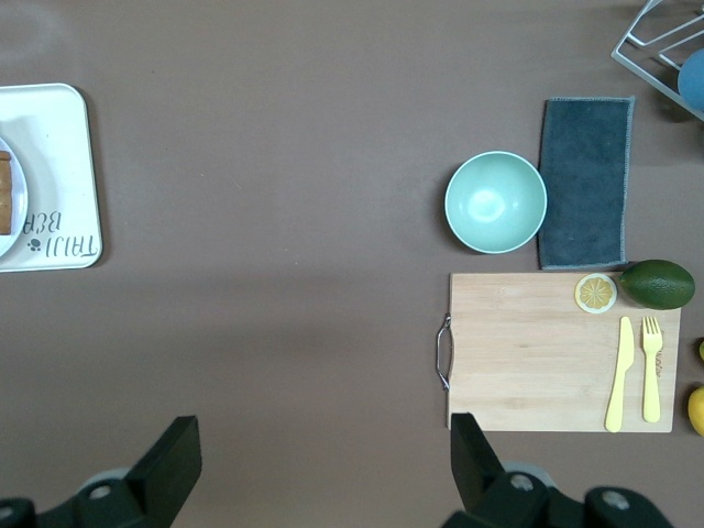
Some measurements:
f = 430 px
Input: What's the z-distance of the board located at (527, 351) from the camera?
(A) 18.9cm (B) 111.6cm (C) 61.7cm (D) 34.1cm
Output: C
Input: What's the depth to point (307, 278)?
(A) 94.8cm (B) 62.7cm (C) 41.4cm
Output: B
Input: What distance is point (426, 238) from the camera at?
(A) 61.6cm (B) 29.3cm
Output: A
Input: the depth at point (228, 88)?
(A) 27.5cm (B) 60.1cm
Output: B
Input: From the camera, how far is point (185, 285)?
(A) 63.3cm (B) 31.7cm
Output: A
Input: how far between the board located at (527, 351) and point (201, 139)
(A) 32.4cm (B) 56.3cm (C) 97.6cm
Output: B
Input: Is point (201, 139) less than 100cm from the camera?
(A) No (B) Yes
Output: B
